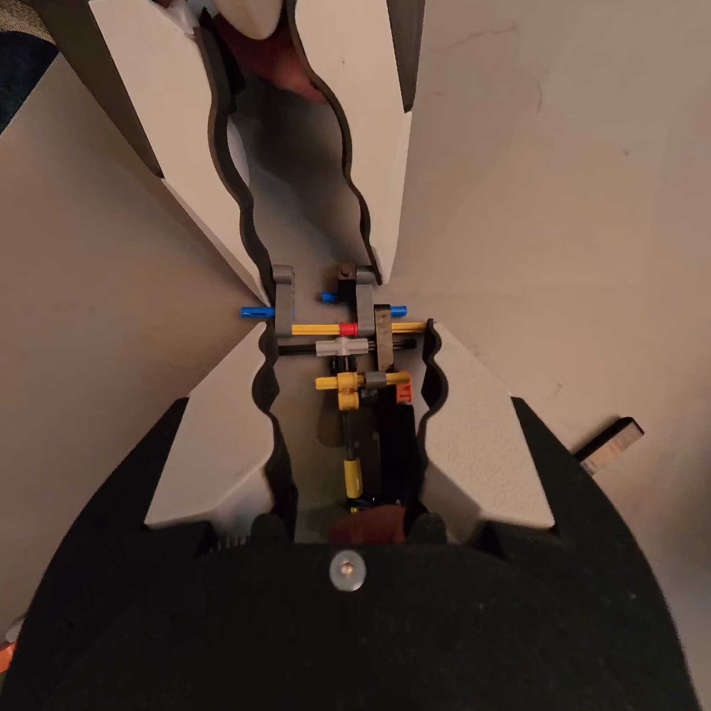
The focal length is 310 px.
### Say which is more distant from the camera: the spot at (397, 52) or the spot at (157, 220).
the spot at (157, 220)

### I want to know how far the spot at (62, 168) is from the camera. Report lengths in centimetres.
15.7 centimetres

### I'm trying to figure out if the spot at (372, 122) or the spot at (33, 184) is closer to the camera. Which?
the spot at (372, 122)

### the depth at the spot at (517, 292) in centimetres?
15.6 centimetres

### How much distance separates the camera from the spot at (283, 372) in centimetres?
15.2 centimetres

### I'd like to know the distance between the spot at (397, 52) and the spot at (283, 372). Report lengths in centimetres.
12.4 centimetres

